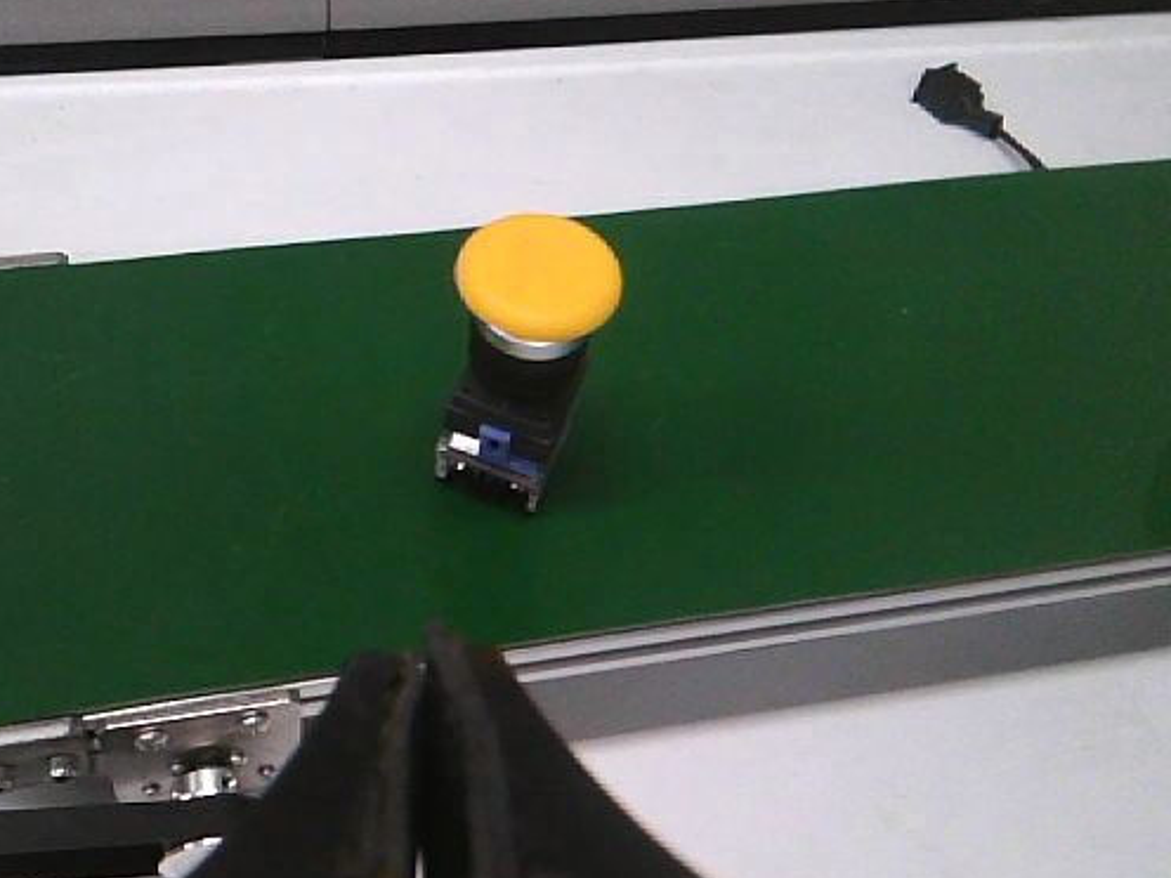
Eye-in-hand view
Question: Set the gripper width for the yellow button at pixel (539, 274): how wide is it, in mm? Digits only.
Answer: 37

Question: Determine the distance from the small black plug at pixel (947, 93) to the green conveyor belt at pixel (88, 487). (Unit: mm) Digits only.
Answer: 429

